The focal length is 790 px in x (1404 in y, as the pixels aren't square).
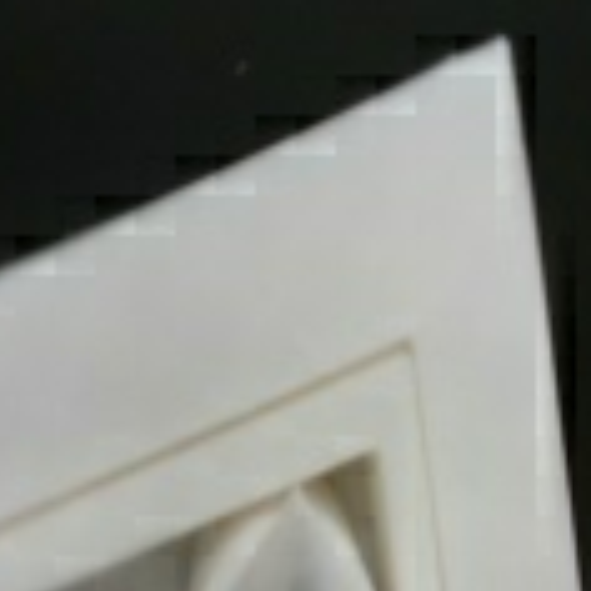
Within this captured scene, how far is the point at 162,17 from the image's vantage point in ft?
0.48

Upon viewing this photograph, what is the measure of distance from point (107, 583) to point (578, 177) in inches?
3.91

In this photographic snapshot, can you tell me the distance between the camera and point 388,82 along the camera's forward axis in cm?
15.0

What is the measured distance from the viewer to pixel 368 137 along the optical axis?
0.12 metres

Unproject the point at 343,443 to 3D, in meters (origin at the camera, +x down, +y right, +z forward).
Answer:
(0.013, 0.007, 0.123)

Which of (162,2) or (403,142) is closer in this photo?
(403,142)

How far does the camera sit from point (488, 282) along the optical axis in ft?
0.41

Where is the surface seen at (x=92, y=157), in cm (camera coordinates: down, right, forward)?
(-1.4, -3.8, 14.5)

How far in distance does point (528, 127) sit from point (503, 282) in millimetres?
34

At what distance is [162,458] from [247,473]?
0.043 ft

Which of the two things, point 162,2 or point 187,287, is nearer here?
point 187,287

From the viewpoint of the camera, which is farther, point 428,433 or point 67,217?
point 67,217

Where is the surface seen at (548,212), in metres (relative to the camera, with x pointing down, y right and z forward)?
(-0.009, 0.048, 0.154)

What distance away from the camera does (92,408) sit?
0.12m

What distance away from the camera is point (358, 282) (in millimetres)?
123

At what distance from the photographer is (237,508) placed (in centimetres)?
12.3

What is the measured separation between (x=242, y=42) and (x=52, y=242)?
41 millimetres

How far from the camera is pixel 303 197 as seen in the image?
12.1 cm

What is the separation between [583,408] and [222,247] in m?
0.08

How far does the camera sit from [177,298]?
12.0 cm

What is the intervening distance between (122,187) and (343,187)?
0.152ft
